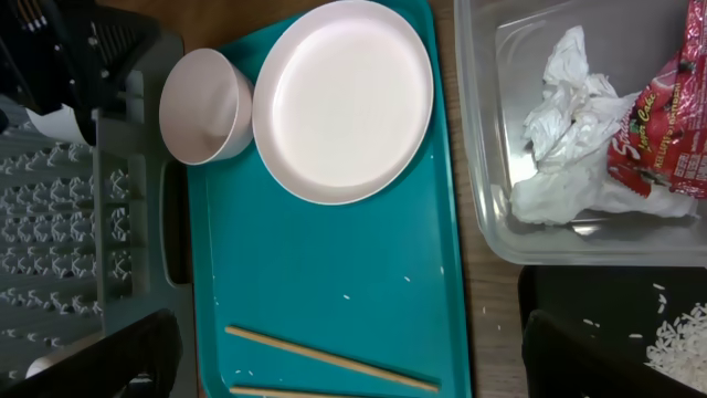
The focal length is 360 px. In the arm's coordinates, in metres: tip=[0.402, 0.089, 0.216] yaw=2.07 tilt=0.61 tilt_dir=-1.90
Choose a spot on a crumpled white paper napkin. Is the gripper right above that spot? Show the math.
Crumpled white paper napkin: at (563, 122)
Where the gripper would land: (466, 242)
Error right in the image: about 0.064 m
Error up in the image: about 0.082 m
Image right, in the arm's axes = (cos(yaw), sin(yaw)) = (cos(2.07), sin(2.07)) = (-0.479, 0.878)
Image up, in the arm's axes = (-sin(yaw), cos(yaw)) = (-0.878, -0.479)
Move = error right * image right + error up * image up = 0.064 * (-0.479, 0.878) + 0.082 * (-0.878, -0.479) = (-0.103, 0.017) m
New position = tip + move = (0.402, 0.089) + (-0.103, 0.017) = (0.299, 0.106) m
Distance to move = sqrt((-0.103)^2 + 0.017^2) = 0.104 m
Lined up (within 0.02 m)? 0.104 >= 0.02, so no
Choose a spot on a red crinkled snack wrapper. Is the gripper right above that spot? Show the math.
Red crinkled snack wrapper: at (663, 132)
Where the gripper would land: (466, 242)
Error right in the image: about 0.116 m
Error up in the image: about 0.075 m
Image right, in the arm's axes = (cos(yaw), sin(yaw)) = (cos(2.07), sin(2.07)) = (-0.479, 0.878)
Image up, in the arm's axes = (-sin(yaw), cos(yaw)) = (-0.878, -0.479)
Move = error right * image right + error up * image up = 0.116 * (-0.479, 0.878) + 0.075 * (-0.878, -0.479) = (-0.121, 0.066) m
New position = tip + move = (0.402, 0.089) + (-0.121, 0.066) = (0.281, 0.155) m
Distance to move = sqrt((-0.121)^2 + 0.066^2) = 0.138 m
Lined up (within 0.02 m)? 0.138 >= 0.02, so no
